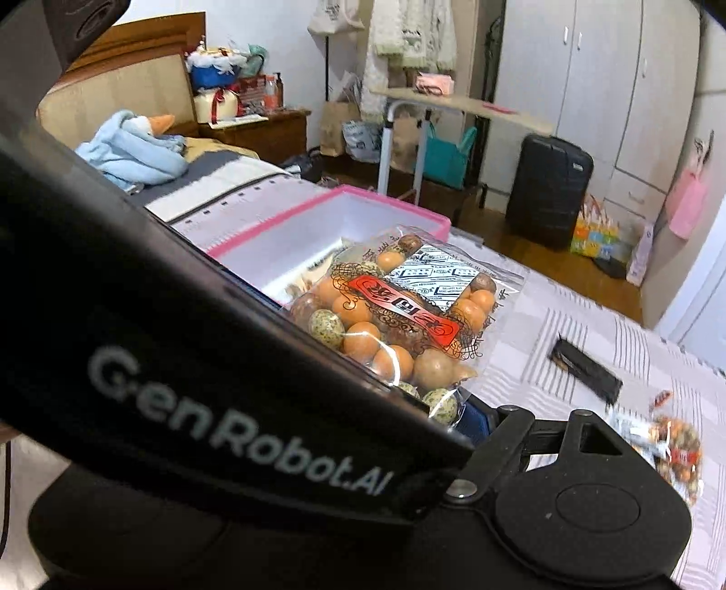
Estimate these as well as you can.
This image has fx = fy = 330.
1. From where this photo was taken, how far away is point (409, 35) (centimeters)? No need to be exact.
112
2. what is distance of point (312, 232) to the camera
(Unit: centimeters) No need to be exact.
59
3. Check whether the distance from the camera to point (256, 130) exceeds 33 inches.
yes
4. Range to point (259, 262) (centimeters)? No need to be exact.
54
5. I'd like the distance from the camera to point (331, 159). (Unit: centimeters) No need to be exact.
193
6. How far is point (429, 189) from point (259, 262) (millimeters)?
1317
